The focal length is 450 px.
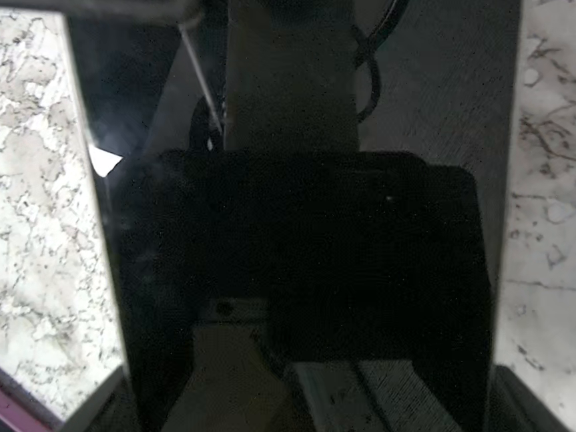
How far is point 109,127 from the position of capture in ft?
0.26

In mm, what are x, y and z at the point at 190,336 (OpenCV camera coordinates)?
(-18, 20, 89)

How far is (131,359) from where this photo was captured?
9.2 centimetres

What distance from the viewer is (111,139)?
0.08 meters

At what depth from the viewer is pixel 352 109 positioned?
0.245 feet

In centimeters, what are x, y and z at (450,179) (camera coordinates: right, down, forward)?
(2.9, -0.6, 7.7)

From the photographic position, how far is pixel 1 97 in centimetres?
17.8

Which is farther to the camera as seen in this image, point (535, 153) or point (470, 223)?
point (535, 153)

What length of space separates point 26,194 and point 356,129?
0.16 metres

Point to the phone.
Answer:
(443, 65)

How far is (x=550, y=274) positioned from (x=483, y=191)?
2.45 inches

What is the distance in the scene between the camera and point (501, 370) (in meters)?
0.09

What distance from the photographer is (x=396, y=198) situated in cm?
7.9

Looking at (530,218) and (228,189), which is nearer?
(228,189)

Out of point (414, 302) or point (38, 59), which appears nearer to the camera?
point (414, 302)

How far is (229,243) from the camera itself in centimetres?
8.3

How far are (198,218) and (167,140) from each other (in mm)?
14
